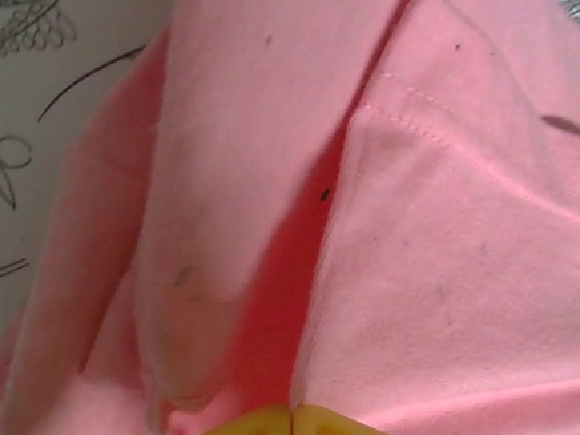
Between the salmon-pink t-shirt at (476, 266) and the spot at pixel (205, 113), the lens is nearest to the spot at pixel (205, 113).
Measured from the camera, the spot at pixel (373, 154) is 0.128 m away.
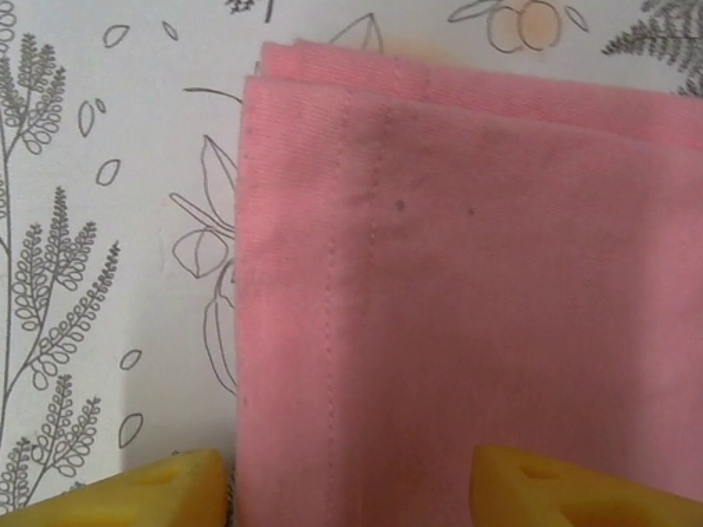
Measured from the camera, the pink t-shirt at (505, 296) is 0.107 m away.
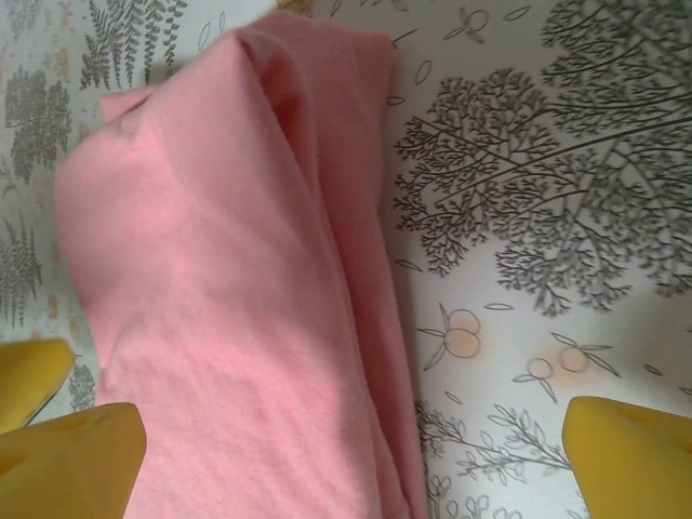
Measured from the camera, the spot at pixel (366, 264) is 0.129 m away.
